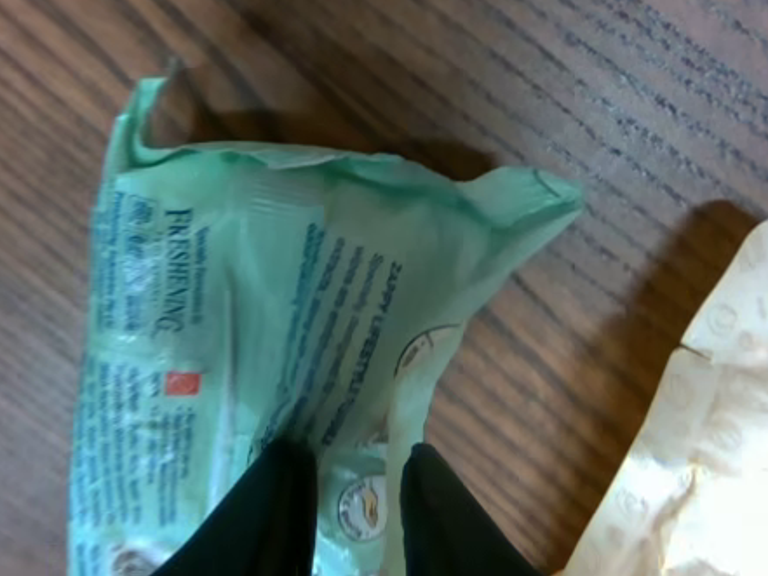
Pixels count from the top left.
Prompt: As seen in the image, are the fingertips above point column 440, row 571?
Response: Yes

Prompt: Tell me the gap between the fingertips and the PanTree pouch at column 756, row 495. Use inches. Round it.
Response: 3 in

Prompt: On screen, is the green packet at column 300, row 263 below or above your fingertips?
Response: Above

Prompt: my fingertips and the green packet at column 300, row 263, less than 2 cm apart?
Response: No

